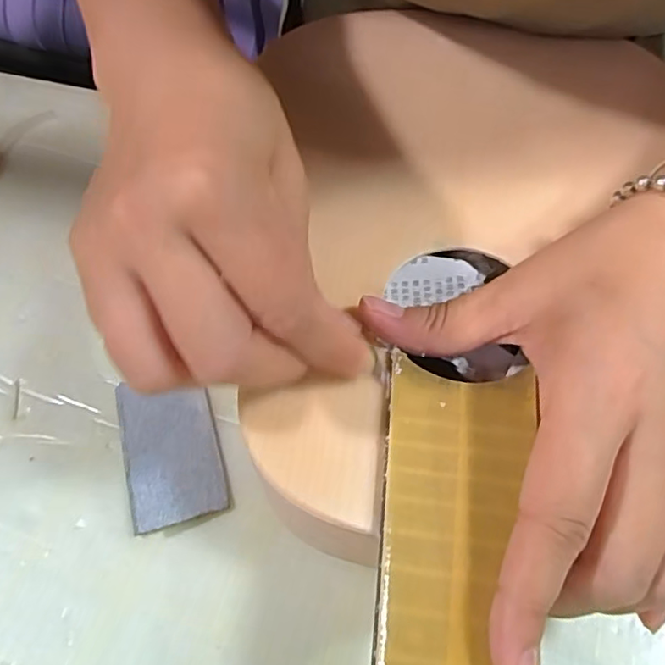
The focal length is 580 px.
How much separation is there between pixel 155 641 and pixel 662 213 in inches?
9.29

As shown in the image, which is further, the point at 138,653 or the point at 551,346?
the point at 138,653

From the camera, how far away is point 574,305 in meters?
0.170

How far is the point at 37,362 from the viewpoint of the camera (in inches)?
11.63

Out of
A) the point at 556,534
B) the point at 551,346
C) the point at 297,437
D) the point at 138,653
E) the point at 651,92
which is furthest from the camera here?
the point at 651,92

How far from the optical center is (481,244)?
0.227m

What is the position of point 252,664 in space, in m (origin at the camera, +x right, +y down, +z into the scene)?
(-0.030, 0.126, 0.221)

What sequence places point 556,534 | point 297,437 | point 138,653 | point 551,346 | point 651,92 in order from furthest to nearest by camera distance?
point 651,92, point 138,653, point 297,437, point 551,346, point 556,534

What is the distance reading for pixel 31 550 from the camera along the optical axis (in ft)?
0.810

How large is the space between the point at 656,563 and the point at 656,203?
10.6 centimetres

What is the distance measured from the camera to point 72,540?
249 millimetres

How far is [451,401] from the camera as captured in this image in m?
0.190

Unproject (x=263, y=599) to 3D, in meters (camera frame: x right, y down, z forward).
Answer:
(-0.028, 0.107, 0.233)

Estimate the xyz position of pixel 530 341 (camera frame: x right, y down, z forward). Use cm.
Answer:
(6.2, 0.3, 18.1)

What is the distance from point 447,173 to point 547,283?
8.6 centimetres

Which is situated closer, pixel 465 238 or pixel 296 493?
pixel 296 493

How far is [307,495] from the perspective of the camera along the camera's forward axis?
0.181 metres

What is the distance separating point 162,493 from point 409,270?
0.141m

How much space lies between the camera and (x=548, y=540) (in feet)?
0.487

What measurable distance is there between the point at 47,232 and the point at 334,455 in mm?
247

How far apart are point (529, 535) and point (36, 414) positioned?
235mm

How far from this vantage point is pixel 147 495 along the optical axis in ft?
0.817

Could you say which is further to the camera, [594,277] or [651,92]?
[651,92]
